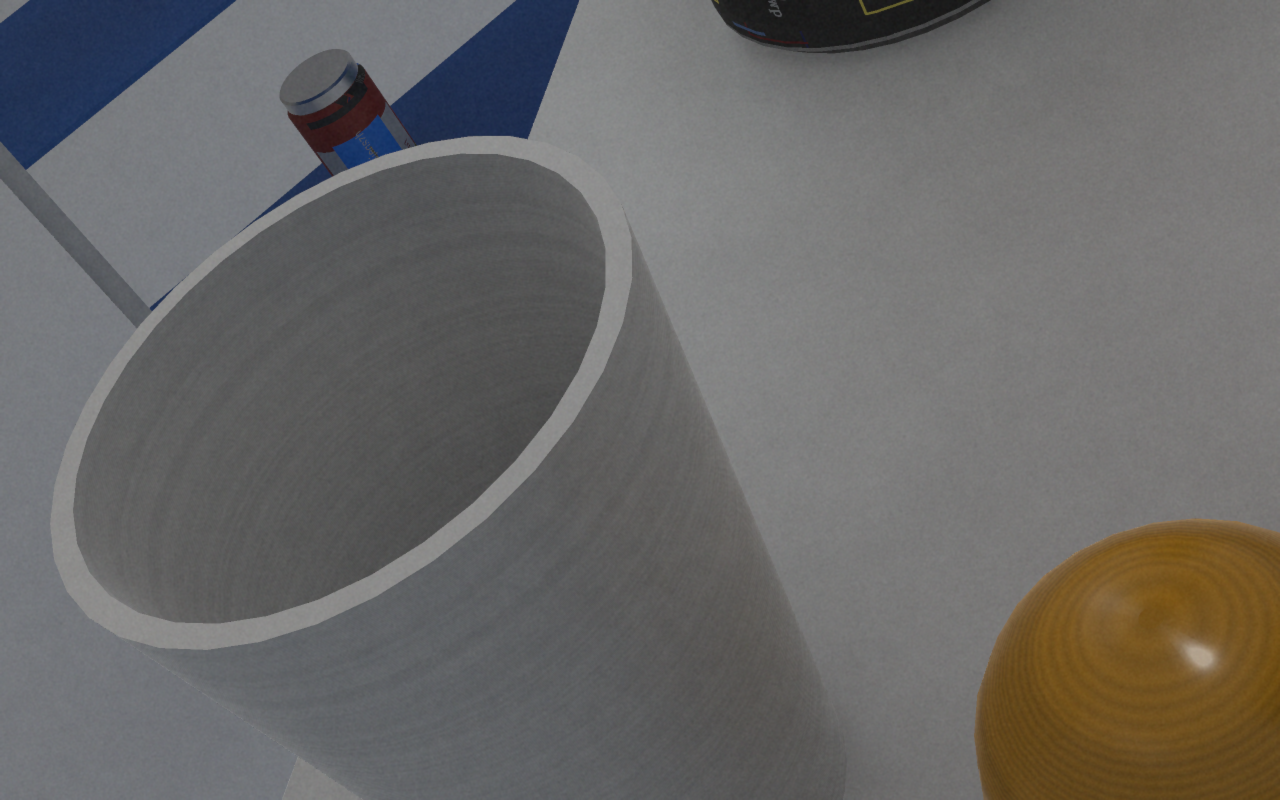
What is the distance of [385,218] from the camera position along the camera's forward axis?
21.7cm

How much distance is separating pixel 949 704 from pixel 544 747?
0.076 m

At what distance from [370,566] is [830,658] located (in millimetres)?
69

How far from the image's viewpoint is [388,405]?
232mm

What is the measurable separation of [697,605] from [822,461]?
0.302 ft

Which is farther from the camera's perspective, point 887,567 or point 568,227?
point 887,567

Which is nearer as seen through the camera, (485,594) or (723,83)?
(485,594)

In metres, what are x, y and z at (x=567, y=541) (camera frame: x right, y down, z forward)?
(-0.007, 0.014, 0.172)

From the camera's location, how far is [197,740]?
5.483 ft

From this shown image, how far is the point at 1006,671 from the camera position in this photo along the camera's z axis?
0.189m

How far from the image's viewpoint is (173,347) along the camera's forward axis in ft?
0.698

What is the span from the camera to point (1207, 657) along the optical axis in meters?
0.173

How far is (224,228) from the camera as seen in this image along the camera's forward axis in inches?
90.33

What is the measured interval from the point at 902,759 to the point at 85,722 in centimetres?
165.7

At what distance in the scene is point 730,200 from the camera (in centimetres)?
33.7

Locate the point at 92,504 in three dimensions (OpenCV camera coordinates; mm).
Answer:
(-62, 12, 197)
